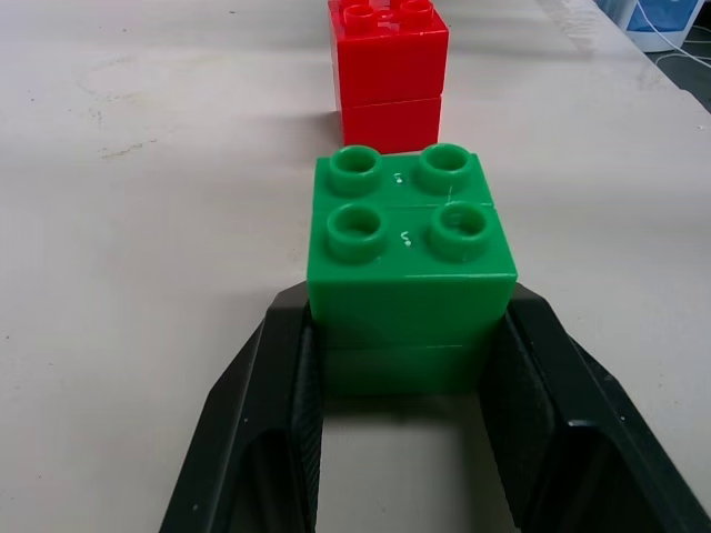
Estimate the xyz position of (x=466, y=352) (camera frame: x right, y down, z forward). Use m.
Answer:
(0.021, 0.016, 0.084)

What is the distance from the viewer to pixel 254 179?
0.14 metres

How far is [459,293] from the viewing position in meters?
0.07

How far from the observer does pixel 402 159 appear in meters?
0.09

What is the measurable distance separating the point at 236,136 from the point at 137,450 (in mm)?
110

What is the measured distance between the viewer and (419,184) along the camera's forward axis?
8.6 cm

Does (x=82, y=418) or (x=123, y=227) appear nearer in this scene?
(x=82, y=418)

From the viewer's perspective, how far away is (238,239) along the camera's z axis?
12.2 centimetres

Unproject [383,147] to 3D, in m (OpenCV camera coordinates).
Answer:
(0.009, -0.039, 0.141)

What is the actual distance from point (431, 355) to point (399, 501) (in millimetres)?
26

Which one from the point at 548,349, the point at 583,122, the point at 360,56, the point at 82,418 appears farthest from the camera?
the point at 583,122

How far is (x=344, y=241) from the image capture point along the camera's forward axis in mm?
70

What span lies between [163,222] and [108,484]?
0.238 ft

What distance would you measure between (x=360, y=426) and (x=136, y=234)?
8.6 cm

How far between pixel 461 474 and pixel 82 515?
0.224 feet

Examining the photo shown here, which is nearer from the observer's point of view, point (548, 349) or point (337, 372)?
point (548, 349)

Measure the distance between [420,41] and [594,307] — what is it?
8.2 centimetres

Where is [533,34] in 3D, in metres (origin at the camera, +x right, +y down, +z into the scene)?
(0.085, -0.112, 0.208)

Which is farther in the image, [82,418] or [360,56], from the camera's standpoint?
[360,56]

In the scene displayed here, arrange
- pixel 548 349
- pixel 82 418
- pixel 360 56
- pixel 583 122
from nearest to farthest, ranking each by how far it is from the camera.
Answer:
pixel 548 349 < pixel 82 418 < pixel 360 56 < pixel 583 122

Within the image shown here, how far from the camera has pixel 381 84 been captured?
4.96 inches

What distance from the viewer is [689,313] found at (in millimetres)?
101

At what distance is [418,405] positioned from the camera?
0.09 metres
